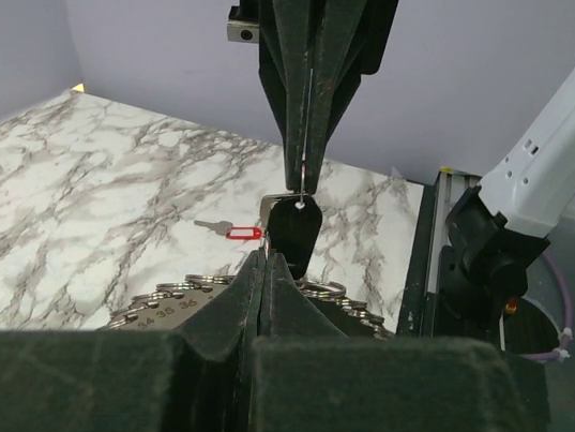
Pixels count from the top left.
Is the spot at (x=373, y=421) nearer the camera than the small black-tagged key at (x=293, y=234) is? yes
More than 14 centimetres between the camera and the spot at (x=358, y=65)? yes
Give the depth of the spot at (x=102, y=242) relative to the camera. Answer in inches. The spot at (x=102, y=242) appears at a camera distance of 20 inches.
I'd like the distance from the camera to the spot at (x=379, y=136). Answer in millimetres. Seen from the camera, the spot at (x=379, y=136) lies at a depth of 731 millimetres.
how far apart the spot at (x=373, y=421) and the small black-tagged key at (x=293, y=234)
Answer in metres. The segment joining the spot at (x=373, y=421) and the small black-tagged key at (x=293, y=234) has a length of 0.15 metres.
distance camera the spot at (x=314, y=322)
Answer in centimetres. The z-distance from the camera to the spot at (x=314, y=322) is 9 centimetres.
